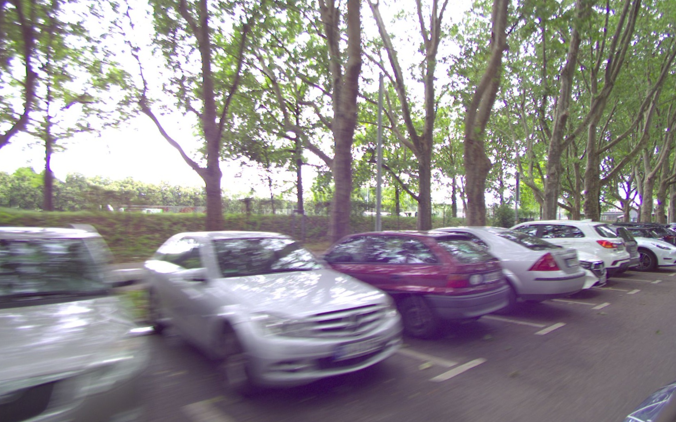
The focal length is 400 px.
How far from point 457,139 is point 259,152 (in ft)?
54.0

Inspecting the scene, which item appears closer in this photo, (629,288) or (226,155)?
(629,288)

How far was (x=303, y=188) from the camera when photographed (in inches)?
1338

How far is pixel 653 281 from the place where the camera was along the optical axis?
1062 centimetres

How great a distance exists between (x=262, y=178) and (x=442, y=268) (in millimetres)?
23060

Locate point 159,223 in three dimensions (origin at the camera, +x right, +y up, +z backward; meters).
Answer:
(-8.34, -0.54, -18.25)

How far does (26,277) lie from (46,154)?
824 inches

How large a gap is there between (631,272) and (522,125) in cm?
3454

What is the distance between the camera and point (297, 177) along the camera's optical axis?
32885 mm

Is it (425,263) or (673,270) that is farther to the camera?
(673,270)

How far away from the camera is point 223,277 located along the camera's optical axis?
6113 mm

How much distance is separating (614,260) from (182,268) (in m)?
10.1

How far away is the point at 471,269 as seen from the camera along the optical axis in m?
5.22

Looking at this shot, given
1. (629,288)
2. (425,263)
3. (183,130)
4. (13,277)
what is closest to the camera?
(13,277)

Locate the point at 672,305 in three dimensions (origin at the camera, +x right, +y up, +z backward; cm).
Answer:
(600, -164, -748)

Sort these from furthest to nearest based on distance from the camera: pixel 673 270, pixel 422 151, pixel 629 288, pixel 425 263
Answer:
pixel 422 151, pixel 673 270, pixel 629 288, pixel 425 263

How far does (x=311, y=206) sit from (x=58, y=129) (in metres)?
15.8

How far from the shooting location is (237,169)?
2731 centimetres

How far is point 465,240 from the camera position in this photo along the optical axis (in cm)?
617

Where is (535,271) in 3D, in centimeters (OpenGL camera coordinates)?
(313, -92, -649)

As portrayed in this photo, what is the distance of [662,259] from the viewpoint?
43.4 ft

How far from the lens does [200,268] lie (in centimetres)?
424

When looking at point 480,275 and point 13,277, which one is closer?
point 13,277
